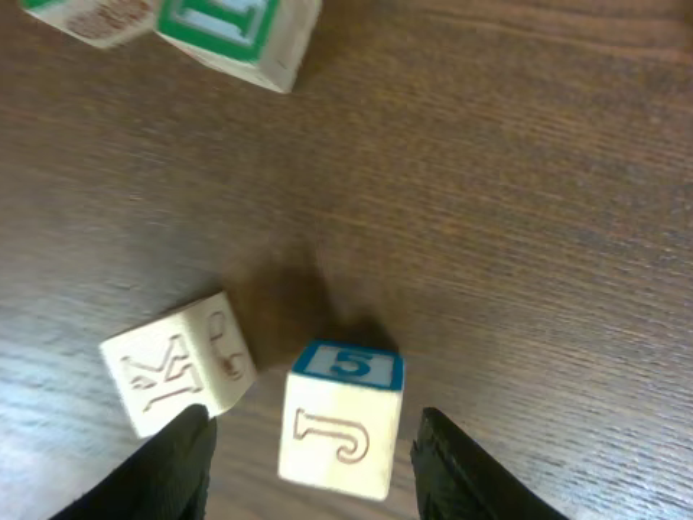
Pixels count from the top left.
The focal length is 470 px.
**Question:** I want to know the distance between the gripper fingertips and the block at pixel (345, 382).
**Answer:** The Euclidean distance from the gripper fingertips to the block at pixel (345, 382) is 2.6 cm.

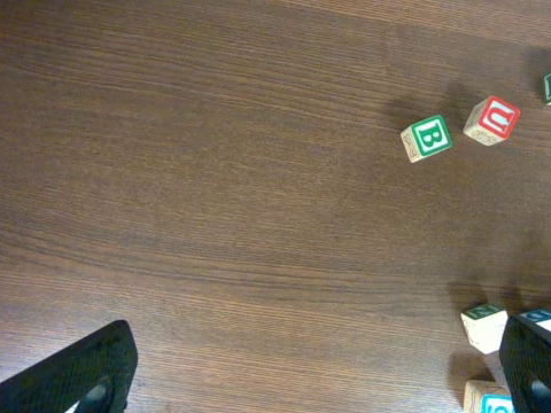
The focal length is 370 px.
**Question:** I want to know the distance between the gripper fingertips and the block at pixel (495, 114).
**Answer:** The Euclidean distance from the gripper fingertips to the block at pixel (495, 114) is 29.7 cm.

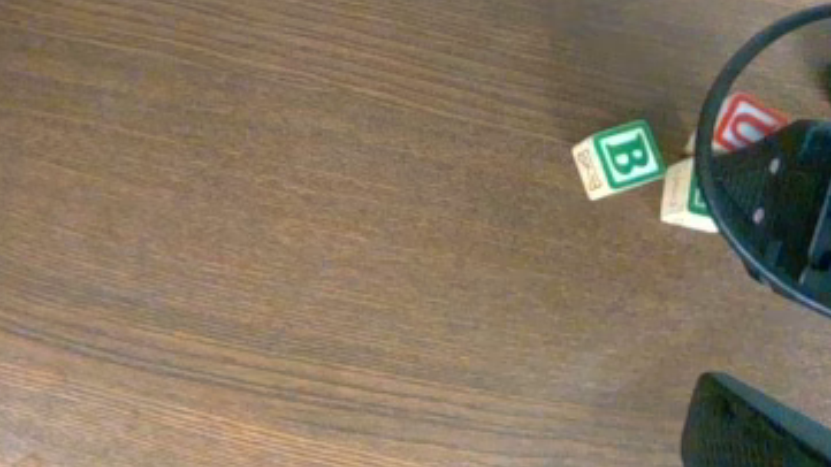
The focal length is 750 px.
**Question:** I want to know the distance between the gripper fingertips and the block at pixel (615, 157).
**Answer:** The Euclidean distance from the gripper fingertips to the block at pixel (615, 157) is 31.2 cm.

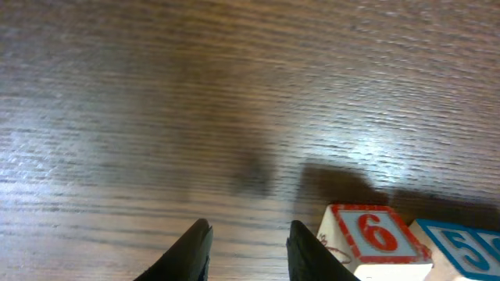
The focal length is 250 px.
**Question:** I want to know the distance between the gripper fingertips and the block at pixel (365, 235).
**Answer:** The Euclidean distance from the gripper fingertips to the block at pixel (365, 235) is 4.5 cm.

